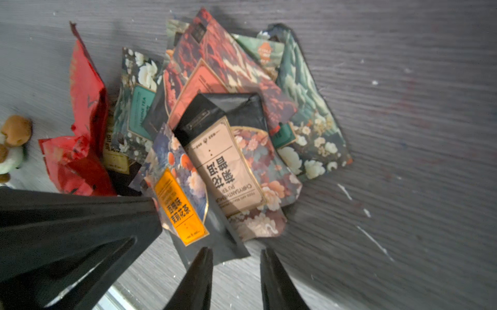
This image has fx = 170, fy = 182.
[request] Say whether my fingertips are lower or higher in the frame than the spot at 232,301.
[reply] higher
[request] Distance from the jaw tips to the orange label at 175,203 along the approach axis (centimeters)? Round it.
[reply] 2 centimeters
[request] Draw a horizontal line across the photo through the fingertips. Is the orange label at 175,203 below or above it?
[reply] above
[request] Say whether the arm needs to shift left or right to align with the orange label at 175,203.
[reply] left
